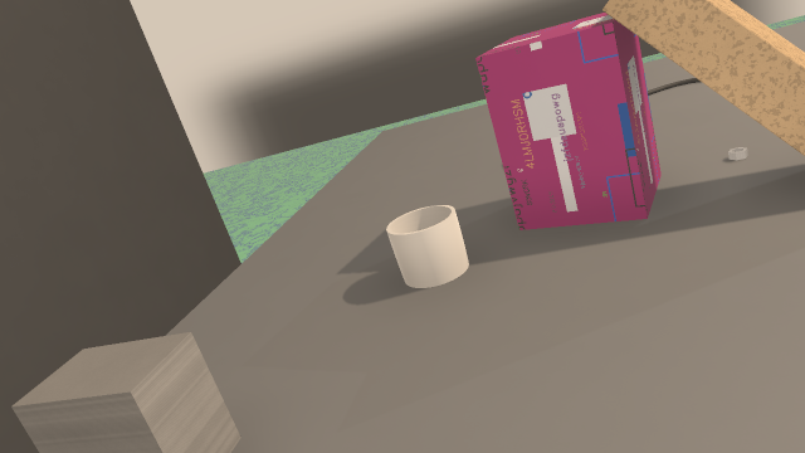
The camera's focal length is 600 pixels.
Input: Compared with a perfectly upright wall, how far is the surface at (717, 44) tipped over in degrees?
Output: 0 deg
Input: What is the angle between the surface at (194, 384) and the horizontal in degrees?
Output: 90 deg
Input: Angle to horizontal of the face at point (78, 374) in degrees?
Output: 0 deg
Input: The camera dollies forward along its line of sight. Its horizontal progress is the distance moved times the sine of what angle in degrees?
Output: 72 deg
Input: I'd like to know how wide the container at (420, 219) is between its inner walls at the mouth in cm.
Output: 3.7 centimetres
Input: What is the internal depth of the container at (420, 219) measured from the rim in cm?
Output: 2.8 centimetres
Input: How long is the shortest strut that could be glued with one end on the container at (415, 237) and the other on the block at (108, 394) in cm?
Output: 12.8 centimetres
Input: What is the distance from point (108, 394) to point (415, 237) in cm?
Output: 17.0 centimetres
